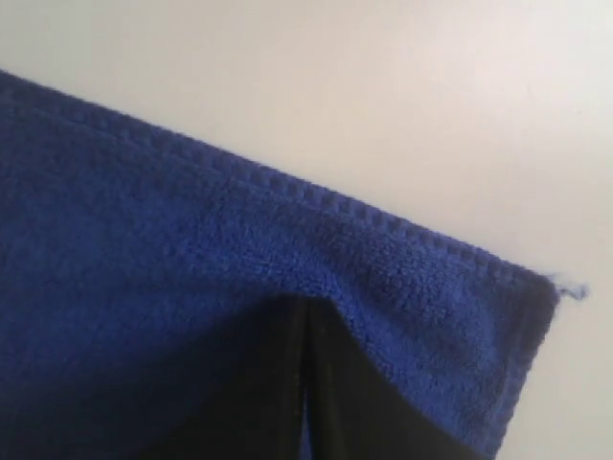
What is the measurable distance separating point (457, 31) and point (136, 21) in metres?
0.079

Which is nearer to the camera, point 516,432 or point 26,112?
point 26,112

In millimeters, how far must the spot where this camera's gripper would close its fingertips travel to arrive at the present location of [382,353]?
21

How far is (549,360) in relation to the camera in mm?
140

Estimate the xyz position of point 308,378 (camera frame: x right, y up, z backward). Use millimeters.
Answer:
(1, -34, -98)

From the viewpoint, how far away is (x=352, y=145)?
0.120 meters

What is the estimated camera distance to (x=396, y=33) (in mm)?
120

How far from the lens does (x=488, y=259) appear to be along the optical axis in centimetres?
12.9

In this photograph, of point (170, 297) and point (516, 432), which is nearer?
point (170, 297)

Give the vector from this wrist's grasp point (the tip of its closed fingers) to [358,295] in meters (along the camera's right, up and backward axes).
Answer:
(0.014, 0.011, 0.000)

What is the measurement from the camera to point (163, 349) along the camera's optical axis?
0.111 meters

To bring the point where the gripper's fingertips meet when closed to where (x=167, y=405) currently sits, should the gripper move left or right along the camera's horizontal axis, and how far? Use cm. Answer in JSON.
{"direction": "left", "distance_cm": 3.2}

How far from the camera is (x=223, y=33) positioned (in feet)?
0.356

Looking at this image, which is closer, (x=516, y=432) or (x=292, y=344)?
(x=292, y=344)

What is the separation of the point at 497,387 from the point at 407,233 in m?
0.053

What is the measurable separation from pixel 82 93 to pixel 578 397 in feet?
0.526

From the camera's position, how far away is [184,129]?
108 mm

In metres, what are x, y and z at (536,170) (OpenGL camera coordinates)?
(0.064, 0.012, -0.132)

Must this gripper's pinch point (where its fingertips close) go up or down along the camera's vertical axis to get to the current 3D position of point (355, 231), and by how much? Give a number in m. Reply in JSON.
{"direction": "up", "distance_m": 0.027}

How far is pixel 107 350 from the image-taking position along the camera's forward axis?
10.7 cm

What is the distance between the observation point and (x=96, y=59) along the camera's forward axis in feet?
0.334

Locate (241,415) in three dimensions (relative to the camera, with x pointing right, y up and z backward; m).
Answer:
(-0.009, -0.029, -0.069)

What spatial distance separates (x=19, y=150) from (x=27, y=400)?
0.178 ft

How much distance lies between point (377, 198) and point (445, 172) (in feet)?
0.068
